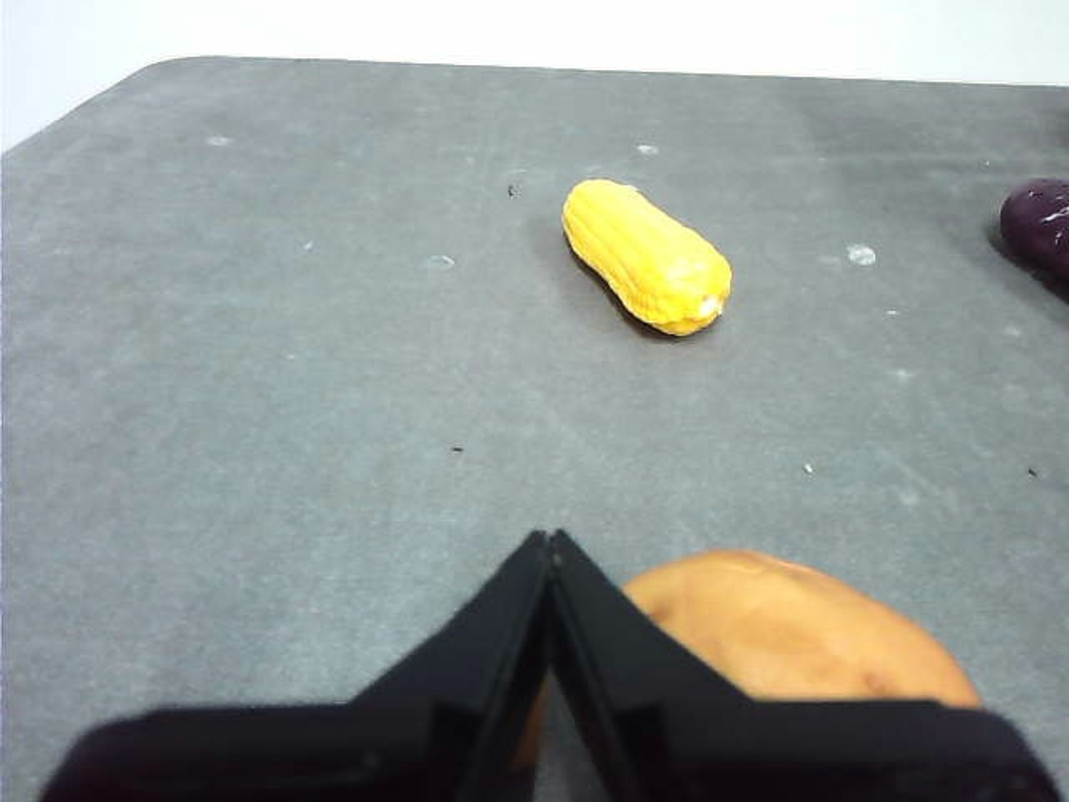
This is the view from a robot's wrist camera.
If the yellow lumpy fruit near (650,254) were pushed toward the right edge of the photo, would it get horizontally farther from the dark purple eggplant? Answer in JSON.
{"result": "no"}
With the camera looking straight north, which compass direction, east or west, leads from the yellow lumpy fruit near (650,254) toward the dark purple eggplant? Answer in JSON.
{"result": "east"}
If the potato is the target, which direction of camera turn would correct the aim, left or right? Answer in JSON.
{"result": "right"}
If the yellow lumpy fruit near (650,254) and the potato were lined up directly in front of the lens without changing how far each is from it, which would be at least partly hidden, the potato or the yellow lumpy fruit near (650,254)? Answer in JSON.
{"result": "the yellow lumpy fruit"}
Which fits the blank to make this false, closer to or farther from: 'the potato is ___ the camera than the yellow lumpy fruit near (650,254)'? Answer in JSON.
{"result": "farther from"}
